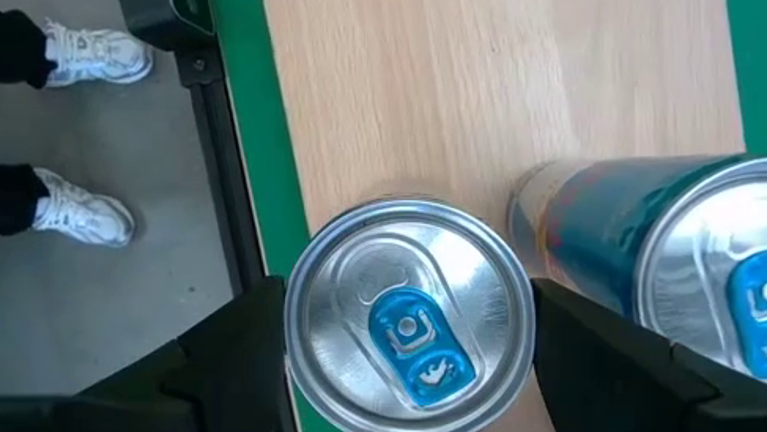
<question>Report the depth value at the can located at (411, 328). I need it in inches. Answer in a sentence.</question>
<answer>It's about 3 inches away.</answer>
